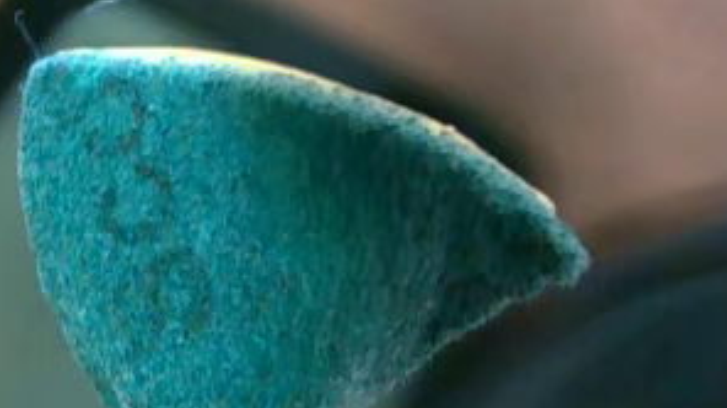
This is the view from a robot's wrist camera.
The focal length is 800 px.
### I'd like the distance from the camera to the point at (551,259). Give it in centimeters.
8.8 centimetres

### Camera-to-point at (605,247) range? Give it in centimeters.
29.9 centimetres

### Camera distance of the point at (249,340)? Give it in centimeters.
7.3 centimetres

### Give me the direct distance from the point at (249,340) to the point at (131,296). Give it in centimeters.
1.2 centimetres

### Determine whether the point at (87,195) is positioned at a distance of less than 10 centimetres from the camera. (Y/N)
Y

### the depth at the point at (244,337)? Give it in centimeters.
7.3 centimetres

